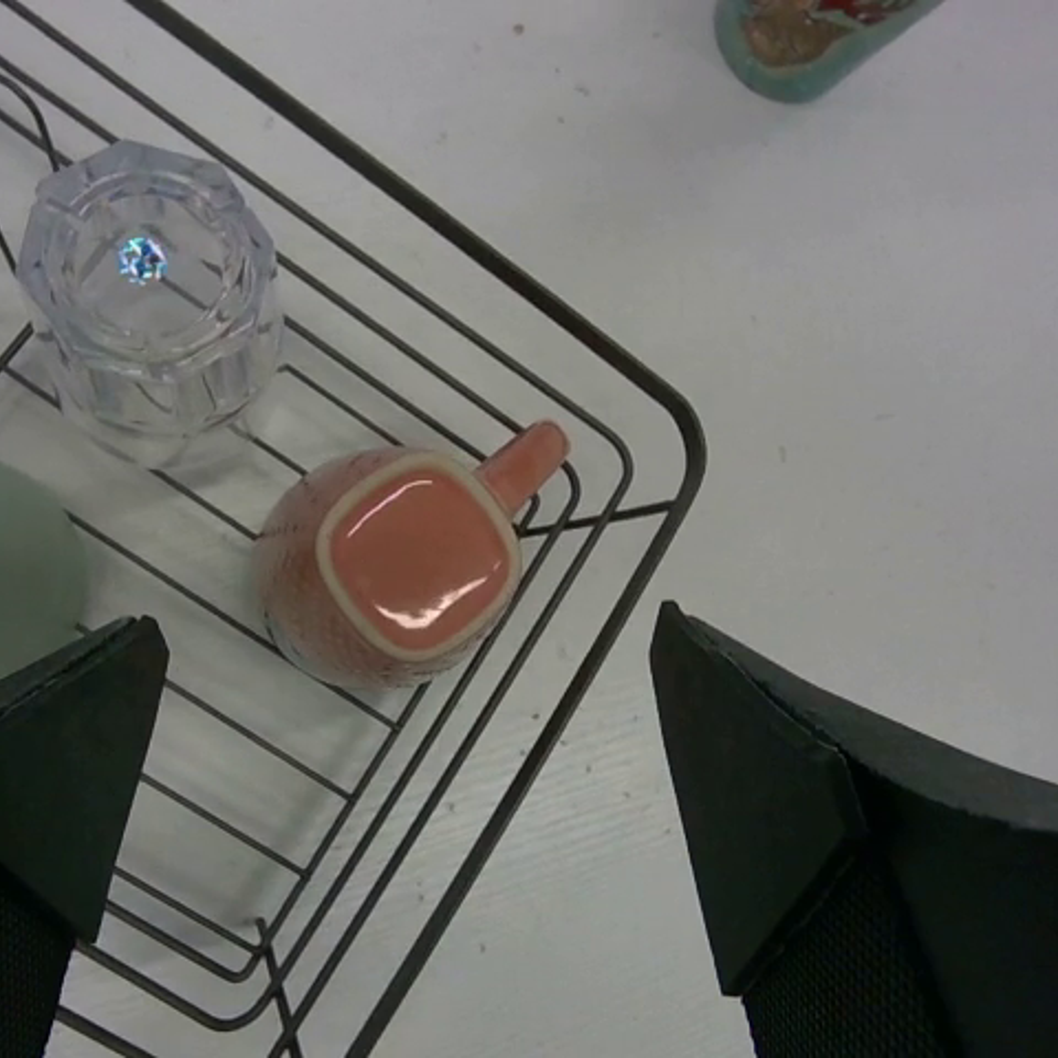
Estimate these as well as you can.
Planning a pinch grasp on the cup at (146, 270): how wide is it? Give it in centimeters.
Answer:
6.5
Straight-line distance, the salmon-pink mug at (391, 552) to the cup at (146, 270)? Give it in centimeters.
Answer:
9.8
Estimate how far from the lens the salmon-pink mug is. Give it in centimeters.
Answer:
21.7
